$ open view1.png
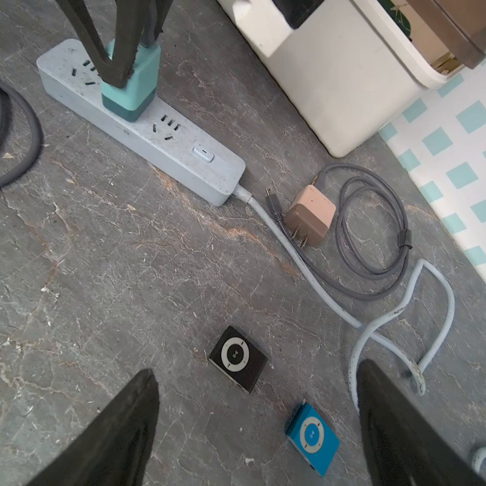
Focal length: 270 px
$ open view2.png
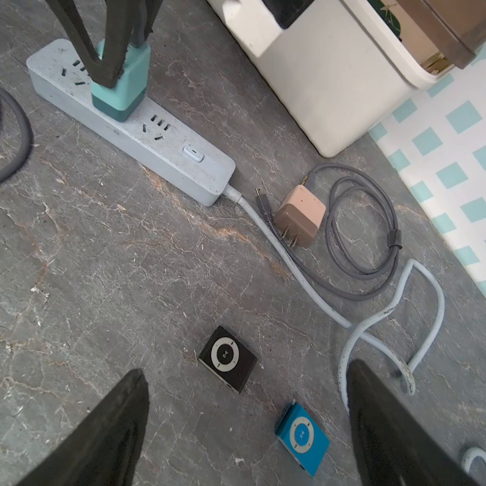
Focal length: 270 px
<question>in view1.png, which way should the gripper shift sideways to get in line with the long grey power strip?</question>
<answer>left</answer>
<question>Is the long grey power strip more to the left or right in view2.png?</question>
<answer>left</answer>
